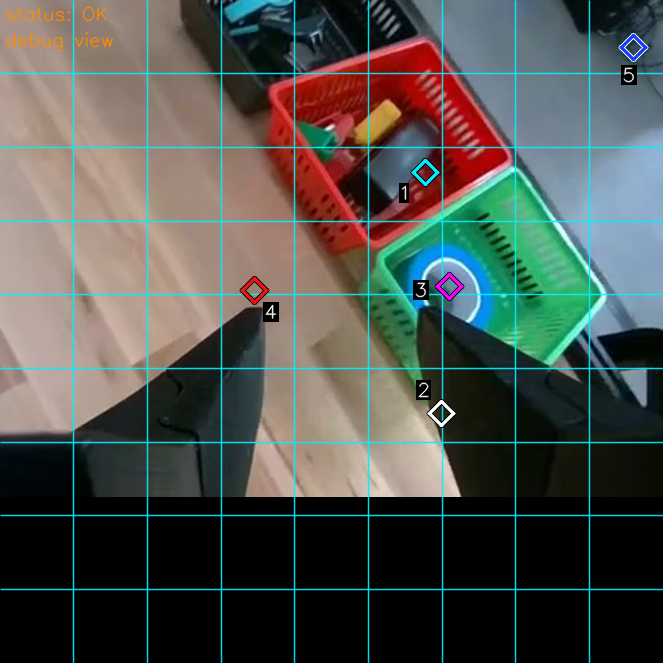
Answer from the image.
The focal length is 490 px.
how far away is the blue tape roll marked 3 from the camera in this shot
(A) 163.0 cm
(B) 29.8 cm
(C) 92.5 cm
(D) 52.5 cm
(B) 29.8 cm
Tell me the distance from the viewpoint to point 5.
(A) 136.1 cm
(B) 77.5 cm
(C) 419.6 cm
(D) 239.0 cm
(D) 239.0 cm
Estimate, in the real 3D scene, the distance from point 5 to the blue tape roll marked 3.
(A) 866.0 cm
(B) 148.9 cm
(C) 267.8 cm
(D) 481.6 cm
(C) 267.8 cm
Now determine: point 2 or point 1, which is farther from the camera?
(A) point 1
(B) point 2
(A) point 1
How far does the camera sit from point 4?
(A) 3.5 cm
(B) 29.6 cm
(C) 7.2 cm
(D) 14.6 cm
(B) 29.6 cm
